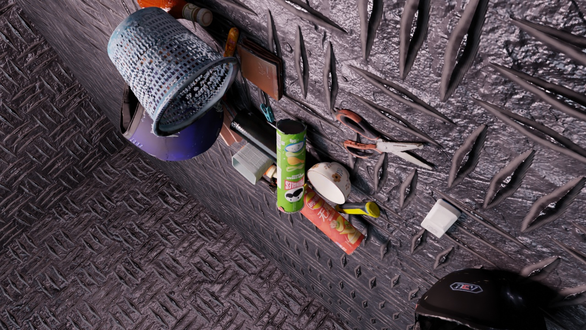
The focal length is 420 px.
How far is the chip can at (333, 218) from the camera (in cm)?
113.2
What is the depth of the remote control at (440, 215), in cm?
83.1
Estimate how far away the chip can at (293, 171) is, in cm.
99.9
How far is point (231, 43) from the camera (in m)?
0.897
